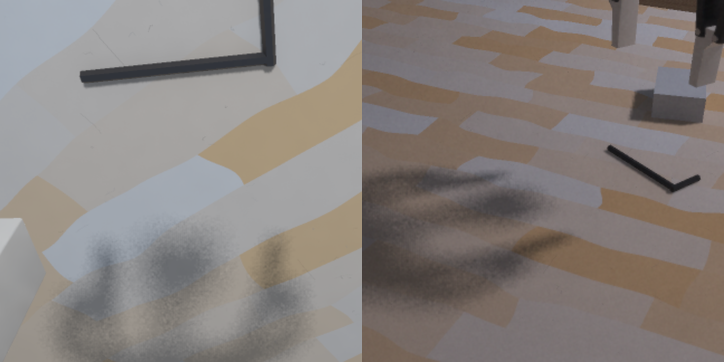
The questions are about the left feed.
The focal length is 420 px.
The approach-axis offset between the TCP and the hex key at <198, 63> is 98 mm.
